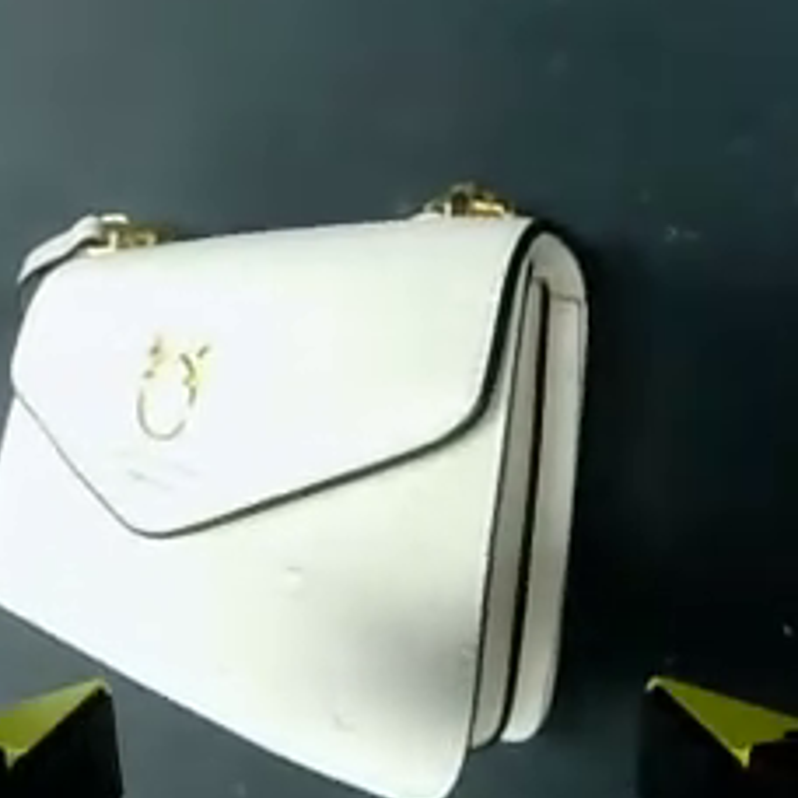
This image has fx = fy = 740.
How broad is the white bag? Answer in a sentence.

I'd say 13.2 cm.

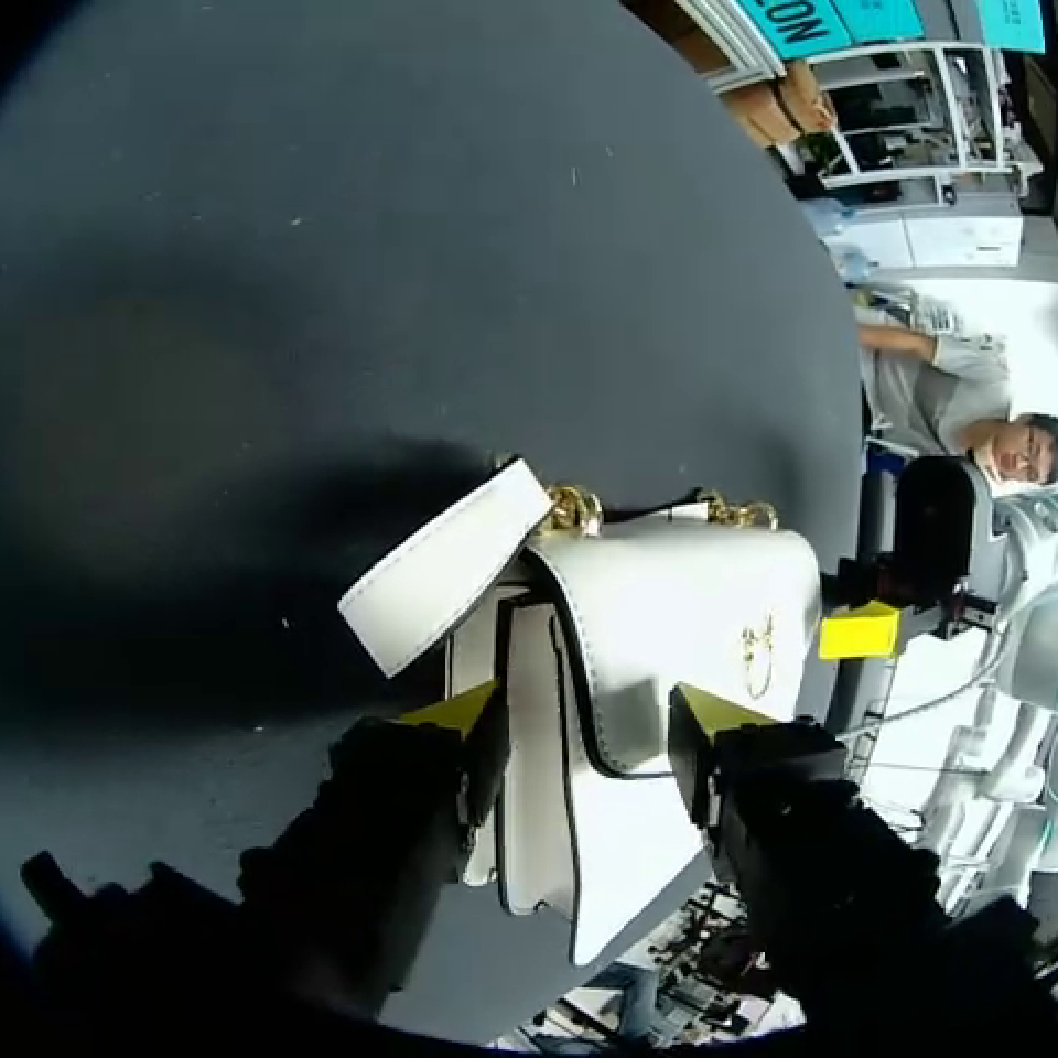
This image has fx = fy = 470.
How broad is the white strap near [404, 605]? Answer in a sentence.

I'd say 1.8 cm.

